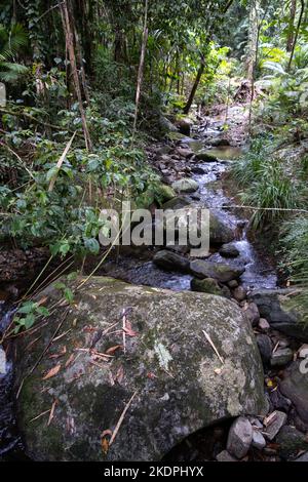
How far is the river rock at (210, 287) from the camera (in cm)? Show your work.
Edges: (190, 283), (229, 291)
Real size ≈ 37.4 cm
Size in the image = √((229 − 190)² + (291 − 283)²) = 40 px
Focal length ≈ 330 px
Distance = focal length × real size ÷ size in the image = 330 × 37.4 ÷ 40 = 308.6 cm
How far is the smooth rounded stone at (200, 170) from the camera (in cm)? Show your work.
Edges: (191, 168), (207, 172)
Real size ≈ 31.1 cm
Size in the image = √((207 − 191)² + (172 − 168)²) = 16 px
Distance = focal length × real size ÷ size in the image = 330 × 31.1 ÷ 16 = 641.4 cm
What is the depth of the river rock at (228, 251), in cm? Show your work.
Edges: (219, 251), (239, 251)
Real size ≈ 23.4 cm
Size in the image = 239 − 219 = 20 px
Distance = focal length × real size ÷ size in the image = 330 × 23.4 ÷ 20 = 386.1 cm
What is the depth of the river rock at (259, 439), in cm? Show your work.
Edges: (258, 430), (259, 449)
Real size ≈ 10.6 cm
Size in the image = √((259 − 258)² + (449 − 430)²) = 19 px
Distance = focal length × real size ÷ size in the image = 330 × 10.6 ÷ 19 = 184.1 cm
